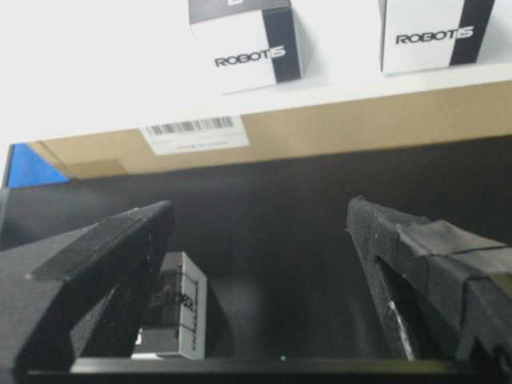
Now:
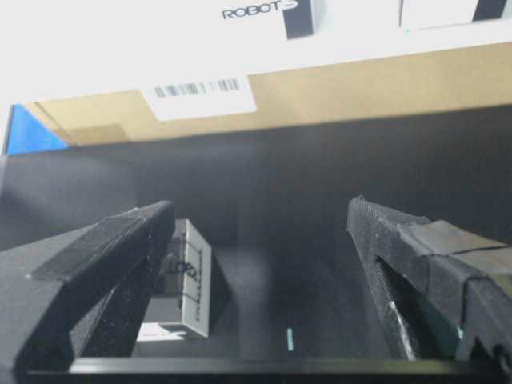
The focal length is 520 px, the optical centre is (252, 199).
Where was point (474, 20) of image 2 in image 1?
[451, 65]
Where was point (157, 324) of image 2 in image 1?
[155, 354]
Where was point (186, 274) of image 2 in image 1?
[183, 305]
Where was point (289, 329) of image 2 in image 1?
[282, 356]
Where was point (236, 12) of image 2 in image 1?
[228, 60]
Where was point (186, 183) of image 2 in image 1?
[182, 215]
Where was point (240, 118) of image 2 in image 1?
[234, 152]
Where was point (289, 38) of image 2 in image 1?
[278, 81]
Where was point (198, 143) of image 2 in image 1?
[194, 176]
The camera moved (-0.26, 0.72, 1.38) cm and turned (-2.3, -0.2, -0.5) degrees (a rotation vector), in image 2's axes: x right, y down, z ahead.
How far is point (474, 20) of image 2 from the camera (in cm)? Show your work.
Match in image 1: (451, 65)
Lens distortion: small
Corrected for the turn = (451, 65) rotated by (2.3, 0.2, 0.5) degrees = (457, 44)
Shift in y = 44 - 20 = 24 px
Pixels from centre = 44 - 199 = -155 px
Depth = (focal length * move down - pixels from centre * move ahead) / shift = (520 * 0.72 - (-155) * 1.38) / 24 = (374.4 - (-213.9)) / 24 = 588.3 / 24 = 24.5 cm
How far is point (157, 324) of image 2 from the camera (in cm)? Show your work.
Match in image 1: (155, 354)
Lens distortion: small
Corrected for the turn = (155, 354) rotated by (2.3, 0.2, 0.5) degrees = (157, 331)
Shift in y = 331 - 324 = 7 px, too small to triangulate
Depth: about 27.4 cm
